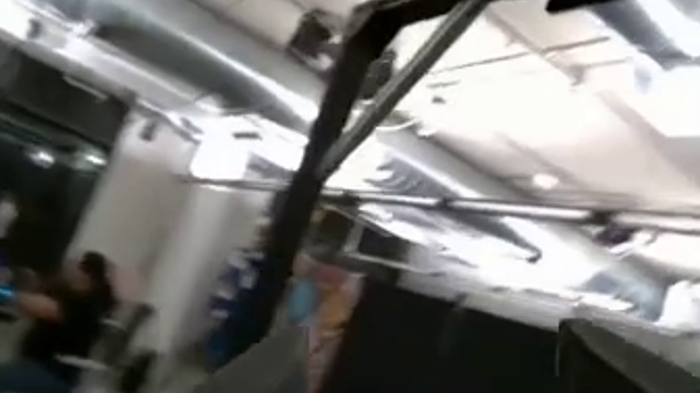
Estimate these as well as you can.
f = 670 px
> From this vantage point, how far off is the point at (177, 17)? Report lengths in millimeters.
The point at (177, 17) appears at a camera distance of 4355 millimeters.
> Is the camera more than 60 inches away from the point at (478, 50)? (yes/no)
Yes.
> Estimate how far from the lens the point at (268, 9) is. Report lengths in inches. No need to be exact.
The camera is separated from the point at (268, 9) by 168 inches.
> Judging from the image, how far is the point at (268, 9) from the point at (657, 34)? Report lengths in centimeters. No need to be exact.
Measured point to point, the point at (268, 9) and the point at (657, 34) are 261 centimeters apart.
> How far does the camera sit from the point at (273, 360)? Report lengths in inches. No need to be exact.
The distance from the camera to the point at (273, 360) is 3 inches.
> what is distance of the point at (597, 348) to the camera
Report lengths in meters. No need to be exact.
The camera is separated from the point at (597, 348) by 0.09 meters.
